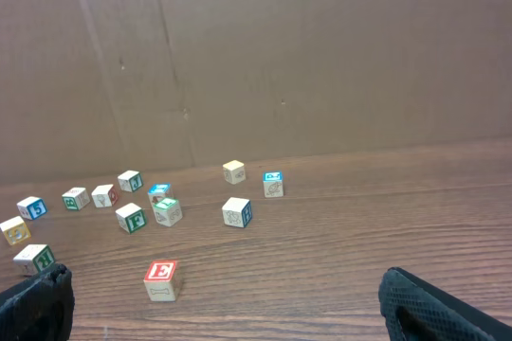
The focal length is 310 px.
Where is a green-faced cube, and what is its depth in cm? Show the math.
Position in the image: (129, 213)
Endpoints: (124, 205), (138, 229)
Size in the image = √((138 − 124)² + (229 − 205)²) = 28 px
True size ≈ 4.2 cm
Distance from the camera = focal length × true size / size in the image = 310 × 4.2 / 28 = 46.5 cm
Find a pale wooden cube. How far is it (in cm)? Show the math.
Position in the image: (163, 280)
Endpoints: (163, 260), (163, 300)
Size in the image = 300 − 260 = 40 px
True size ≈ 4.2 cm
Distance from the camera = focal length × true size / size in the image = 310 × 4.2 / 40 = 32.5 cm
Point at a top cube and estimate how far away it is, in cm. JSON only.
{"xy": [129, 179], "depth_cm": 57.1}
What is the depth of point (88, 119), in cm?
63.1
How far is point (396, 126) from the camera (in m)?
0.569
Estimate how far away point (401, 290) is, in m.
0.084
